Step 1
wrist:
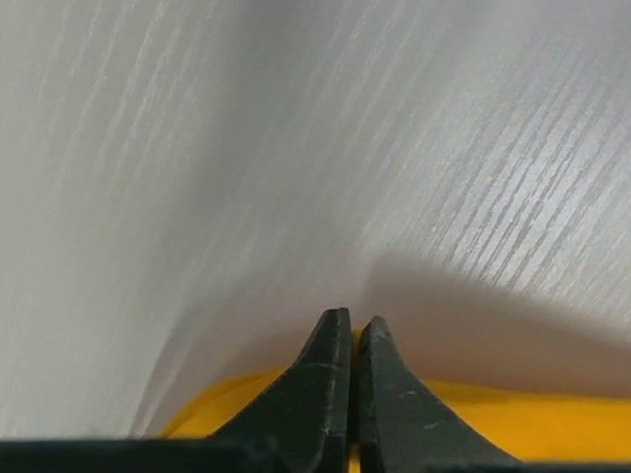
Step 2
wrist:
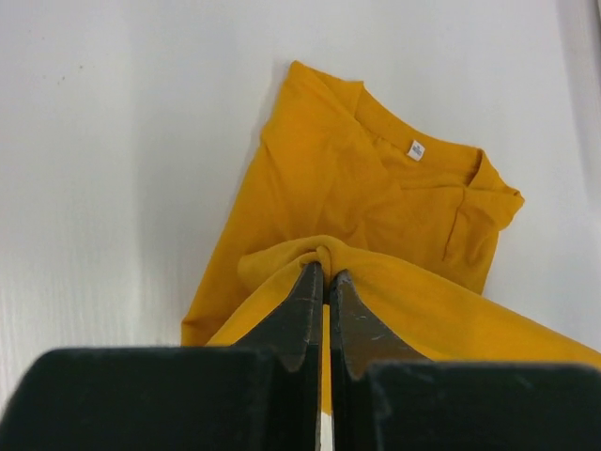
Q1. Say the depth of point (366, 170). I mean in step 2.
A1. 34.0 cm

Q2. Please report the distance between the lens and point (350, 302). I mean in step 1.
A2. 17.0 cm

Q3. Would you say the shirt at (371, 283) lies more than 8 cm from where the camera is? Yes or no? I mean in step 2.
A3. yes

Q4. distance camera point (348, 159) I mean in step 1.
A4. 15.4 cm

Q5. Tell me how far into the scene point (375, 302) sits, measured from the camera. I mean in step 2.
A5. 16.8 cm

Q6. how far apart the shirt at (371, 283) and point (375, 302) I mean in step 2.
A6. 0.9 cm

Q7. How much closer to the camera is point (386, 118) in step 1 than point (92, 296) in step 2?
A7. 13.8 cm

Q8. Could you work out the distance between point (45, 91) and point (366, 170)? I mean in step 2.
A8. 24.0 cm

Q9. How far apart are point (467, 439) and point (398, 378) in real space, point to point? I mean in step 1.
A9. 2.4 cm

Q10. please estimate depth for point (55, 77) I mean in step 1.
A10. 15.0 cm

